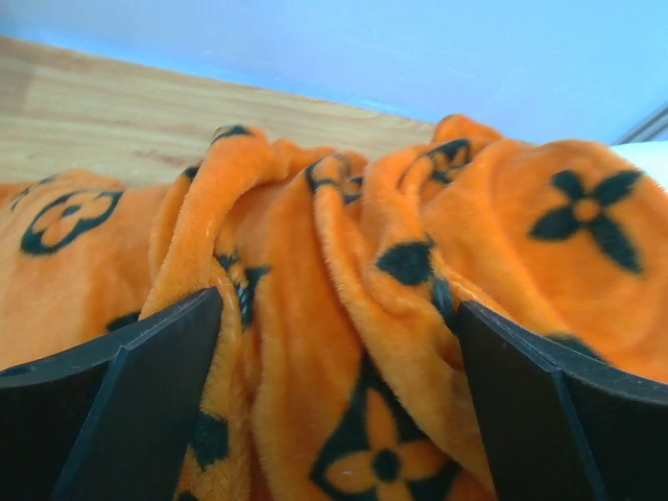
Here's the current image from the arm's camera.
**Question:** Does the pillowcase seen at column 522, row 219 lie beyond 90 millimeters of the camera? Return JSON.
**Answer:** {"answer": true}

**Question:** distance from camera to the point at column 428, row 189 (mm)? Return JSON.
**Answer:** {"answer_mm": 178}

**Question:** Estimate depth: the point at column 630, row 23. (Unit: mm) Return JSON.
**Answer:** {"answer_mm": 538}

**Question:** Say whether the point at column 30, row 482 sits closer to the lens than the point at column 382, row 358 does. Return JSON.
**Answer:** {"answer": true}

